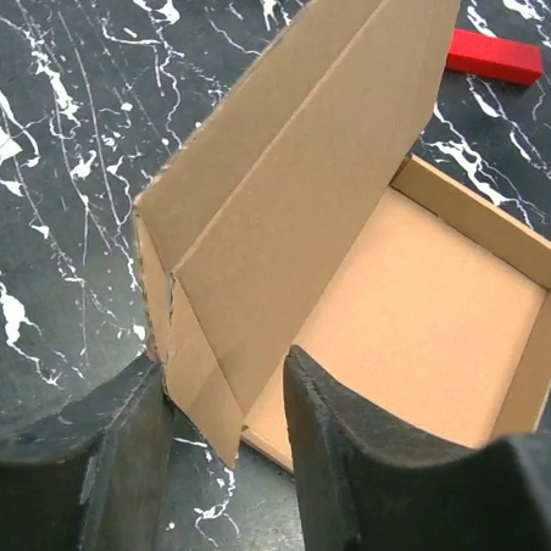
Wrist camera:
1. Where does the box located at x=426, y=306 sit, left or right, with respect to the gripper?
Right
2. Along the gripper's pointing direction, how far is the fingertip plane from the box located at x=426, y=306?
Around 4.2 in
